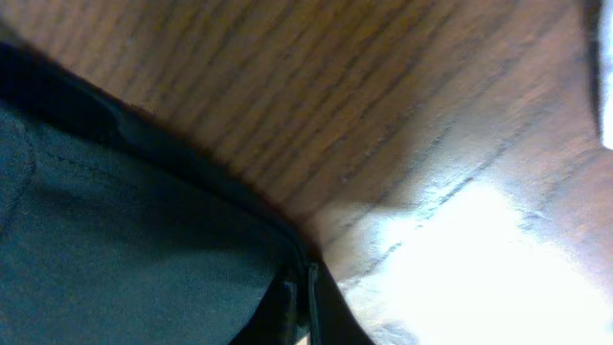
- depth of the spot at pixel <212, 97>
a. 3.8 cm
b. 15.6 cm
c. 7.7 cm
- c
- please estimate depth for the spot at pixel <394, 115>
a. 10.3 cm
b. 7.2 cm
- b
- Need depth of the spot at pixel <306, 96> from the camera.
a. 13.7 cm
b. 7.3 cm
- b
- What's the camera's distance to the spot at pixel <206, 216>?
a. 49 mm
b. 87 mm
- b
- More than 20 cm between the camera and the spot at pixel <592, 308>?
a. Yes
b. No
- b
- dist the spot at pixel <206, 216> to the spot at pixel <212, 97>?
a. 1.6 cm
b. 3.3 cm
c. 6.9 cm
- b
